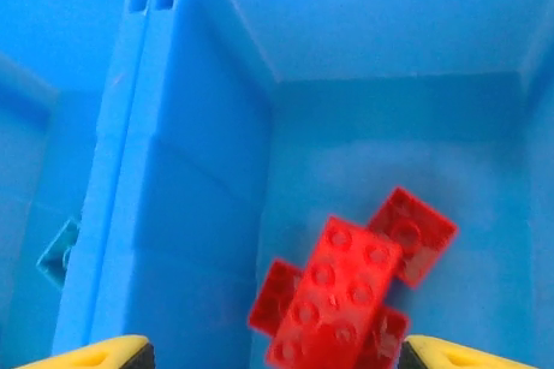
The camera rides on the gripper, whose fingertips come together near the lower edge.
Operator question: is the red lego seen at (x=404, y=219) on the right of the gripper?
A) Yes
B) No
A)
Along the tool's pointing axis, how far past the tip is the red lego seen at (x=404, y=219)?
A) 4 inches
B) 6 inches
A)
